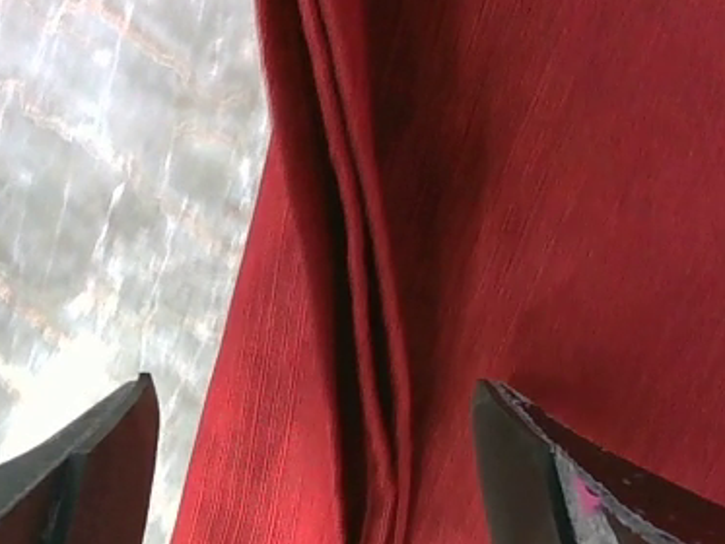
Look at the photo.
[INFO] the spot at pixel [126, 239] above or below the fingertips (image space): above
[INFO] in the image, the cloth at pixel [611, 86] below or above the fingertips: above
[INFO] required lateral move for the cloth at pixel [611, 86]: right
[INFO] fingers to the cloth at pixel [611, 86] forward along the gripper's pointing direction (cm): 4
